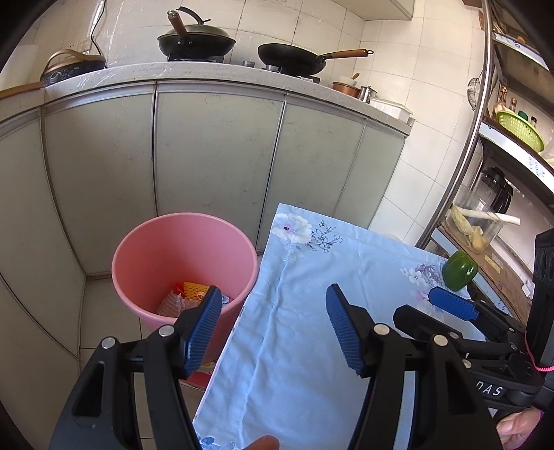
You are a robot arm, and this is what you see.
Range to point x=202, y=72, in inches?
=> It's roughly 16.4in from the lens.
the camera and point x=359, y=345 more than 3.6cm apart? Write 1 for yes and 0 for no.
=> 1
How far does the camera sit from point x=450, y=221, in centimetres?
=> It's about 55.1cm away.
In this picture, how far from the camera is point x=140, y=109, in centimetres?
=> That's 41.2cm.
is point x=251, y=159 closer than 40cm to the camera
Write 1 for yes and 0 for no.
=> 0
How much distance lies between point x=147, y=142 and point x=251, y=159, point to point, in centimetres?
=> The distance is about 34.0cm.
